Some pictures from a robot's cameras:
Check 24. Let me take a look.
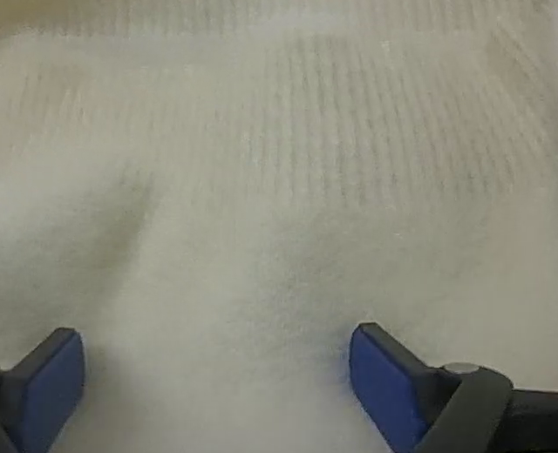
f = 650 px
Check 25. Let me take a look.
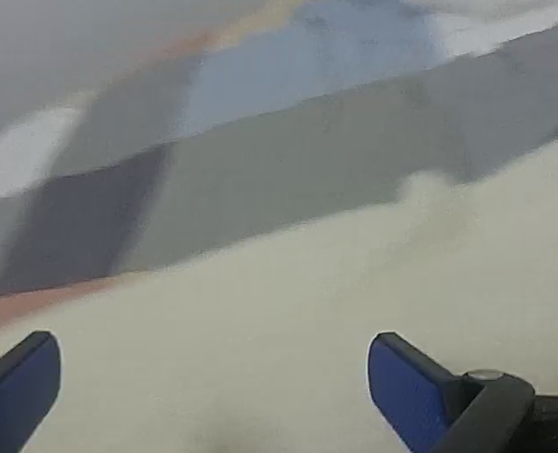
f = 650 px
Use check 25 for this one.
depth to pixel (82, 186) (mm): 577
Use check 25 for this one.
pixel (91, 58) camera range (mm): 1309
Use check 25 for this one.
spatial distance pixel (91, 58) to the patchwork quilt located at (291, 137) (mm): 983
